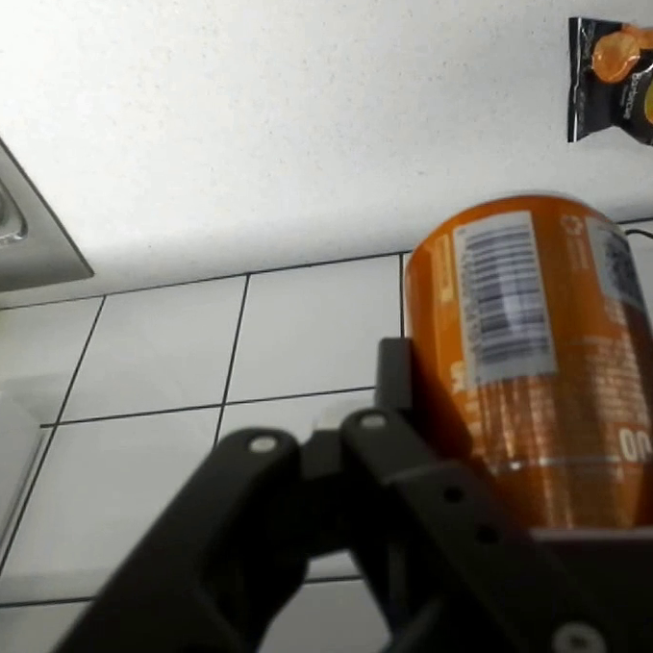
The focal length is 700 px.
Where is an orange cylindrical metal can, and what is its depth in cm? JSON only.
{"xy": [539, 394], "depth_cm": 13.0}
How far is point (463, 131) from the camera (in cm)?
76.0
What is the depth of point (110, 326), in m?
0.904
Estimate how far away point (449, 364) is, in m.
0.144
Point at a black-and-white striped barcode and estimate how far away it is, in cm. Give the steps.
Location: (501, 298)
Edges: (459, 305), (544, 290)
Size in pixels = √((544 - 459)² + (305 - 290)²) = 86 px
Physical size ≈ 1.8 cm
Distance = focal length · physical size / size in pixels = 700 · 1.8 / 86 = 14.7 cm
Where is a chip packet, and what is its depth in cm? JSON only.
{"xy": [651, 72], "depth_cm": 66.4}
